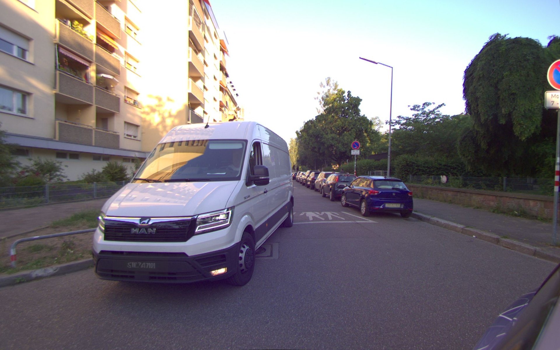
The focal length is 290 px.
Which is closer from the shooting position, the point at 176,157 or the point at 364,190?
the point at 176,157

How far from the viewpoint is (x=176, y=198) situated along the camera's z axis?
3550 mm

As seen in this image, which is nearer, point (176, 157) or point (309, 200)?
point (176, 157)

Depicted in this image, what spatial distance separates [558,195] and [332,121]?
3429cm

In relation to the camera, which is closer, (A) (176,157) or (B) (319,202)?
(A) (176,157)

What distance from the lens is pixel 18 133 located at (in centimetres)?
1441

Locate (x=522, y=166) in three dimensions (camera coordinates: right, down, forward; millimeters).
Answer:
(10214, -195, 12020)

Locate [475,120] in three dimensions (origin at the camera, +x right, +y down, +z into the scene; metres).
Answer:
(7.46, -1.83, 10.82)

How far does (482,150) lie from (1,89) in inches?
862

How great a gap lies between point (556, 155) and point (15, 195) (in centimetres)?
1921

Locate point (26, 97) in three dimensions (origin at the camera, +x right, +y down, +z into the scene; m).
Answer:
(-13.13, -3.74, 15.25)

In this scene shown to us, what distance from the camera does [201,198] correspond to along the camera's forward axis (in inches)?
140

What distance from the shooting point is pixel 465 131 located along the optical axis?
38.1 ft

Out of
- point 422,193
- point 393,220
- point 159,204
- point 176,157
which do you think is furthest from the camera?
point 422,193

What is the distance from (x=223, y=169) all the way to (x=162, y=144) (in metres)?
1.41

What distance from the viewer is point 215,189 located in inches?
148

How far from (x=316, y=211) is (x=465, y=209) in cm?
537

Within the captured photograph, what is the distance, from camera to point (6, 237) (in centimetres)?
635

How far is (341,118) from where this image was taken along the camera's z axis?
4141 centimetres

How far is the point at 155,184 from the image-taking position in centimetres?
398

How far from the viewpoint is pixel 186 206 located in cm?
342

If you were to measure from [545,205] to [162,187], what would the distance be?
10.5 m

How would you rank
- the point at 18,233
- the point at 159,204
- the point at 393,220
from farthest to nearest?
the point at 393,220, the point at 18,233, the point at 159,204
